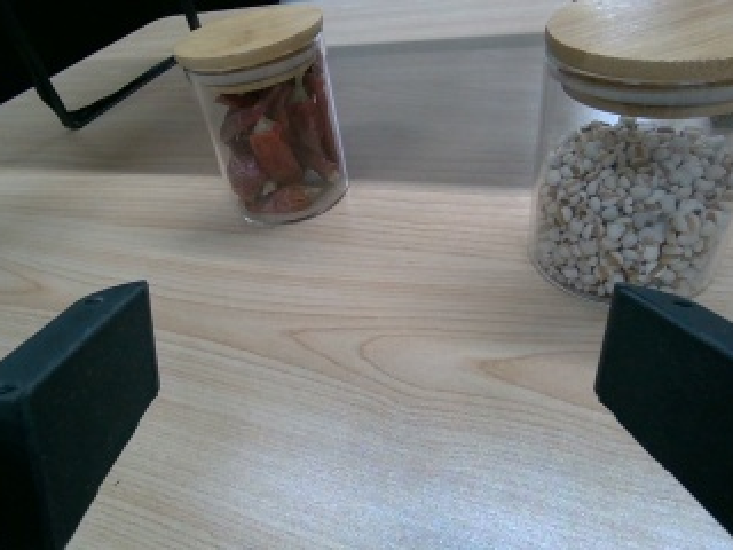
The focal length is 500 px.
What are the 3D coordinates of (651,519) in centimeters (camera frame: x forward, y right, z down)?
(13.1, 7.2, 6.2)

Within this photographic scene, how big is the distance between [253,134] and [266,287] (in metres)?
0.071

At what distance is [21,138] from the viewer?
0.426 meters

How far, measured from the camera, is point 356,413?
0.541ft

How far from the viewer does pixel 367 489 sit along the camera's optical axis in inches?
5.71

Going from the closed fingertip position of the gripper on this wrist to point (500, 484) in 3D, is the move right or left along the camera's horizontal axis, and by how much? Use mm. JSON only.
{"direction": "right", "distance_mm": 36}

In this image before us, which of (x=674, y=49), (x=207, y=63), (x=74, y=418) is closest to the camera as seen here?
(x=74, y=418)

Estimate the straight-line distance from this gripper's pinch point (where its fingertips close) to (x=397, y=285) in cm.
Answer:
9.9

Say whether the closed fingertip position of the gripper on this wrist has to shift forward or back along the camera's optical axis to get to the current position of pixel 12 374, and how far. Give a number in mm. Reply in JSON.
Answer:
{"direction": "back", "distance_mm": 52}

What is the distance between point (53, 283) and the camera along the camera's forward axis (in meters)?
0.244

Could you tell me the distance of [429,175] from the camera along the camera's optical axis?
27.5 cm

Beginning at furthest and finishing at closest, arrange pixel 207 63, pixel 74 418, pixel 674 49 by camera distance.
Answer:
pixel 207 63, pixel 674 49, pixel 74 418

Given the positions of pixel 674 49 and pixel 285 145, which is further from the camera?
pixel 285 145

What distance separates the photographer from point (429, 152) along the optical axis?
0.294 meters

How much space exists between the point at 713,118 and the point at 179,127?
1.163 feet

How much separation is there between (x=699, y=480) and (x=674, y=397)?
12 millimetres

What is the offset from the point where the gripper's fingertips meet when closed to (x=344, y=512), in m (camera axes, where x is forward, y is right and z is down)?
(0.028, -0.007, 0.060)

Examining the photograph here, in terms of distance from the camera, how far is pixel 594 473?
0.141 metres

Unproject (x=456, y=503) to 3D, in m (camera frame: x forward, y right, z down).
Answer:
(0.139, 0.025, 0.063)

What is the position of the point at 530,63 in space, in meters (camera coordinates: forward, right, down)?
(0.379, 0.121, -0.158)

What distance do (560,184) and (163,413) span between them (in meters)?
0.160

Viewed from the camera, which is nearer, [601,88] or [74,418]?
[74,418]

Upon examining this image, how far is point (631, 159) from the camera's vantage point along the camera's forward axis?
6.04 inches

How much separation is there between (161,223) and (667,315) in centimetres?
25.6

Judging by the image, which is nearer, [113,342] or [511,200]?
[113,342]

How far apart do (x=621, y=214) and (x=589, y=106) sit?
36 millimetres

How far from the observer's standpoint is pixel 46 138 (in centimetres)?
41.6
